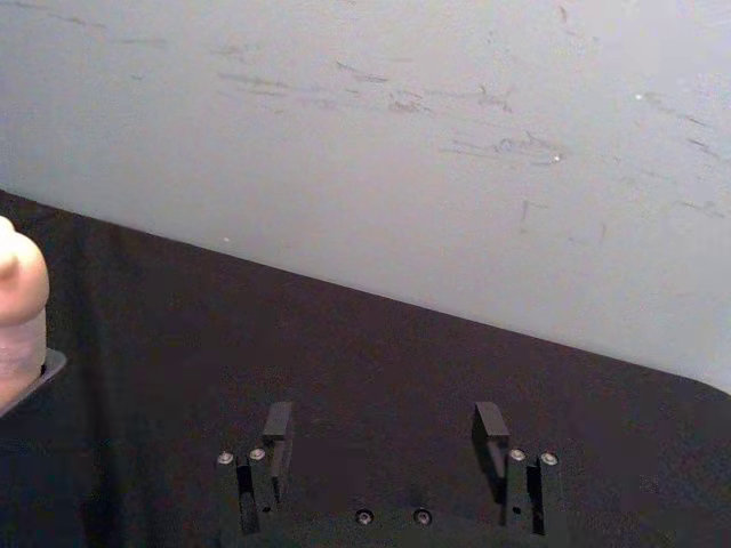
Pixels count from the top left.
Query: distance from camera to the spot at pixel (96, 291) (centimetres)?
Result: 34.1 cm
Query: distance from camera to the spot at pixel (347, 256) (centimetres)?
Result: 40.6 cm
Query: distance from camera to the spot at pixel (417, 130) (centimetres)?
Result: 34.3 cm
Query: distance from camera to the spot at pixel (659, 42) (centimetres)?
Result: 28.6 cm
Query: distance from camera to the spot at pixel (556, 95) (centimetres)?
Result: 31.2 cm
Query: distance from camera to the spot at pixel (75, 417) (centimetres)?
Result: 25.1 cm
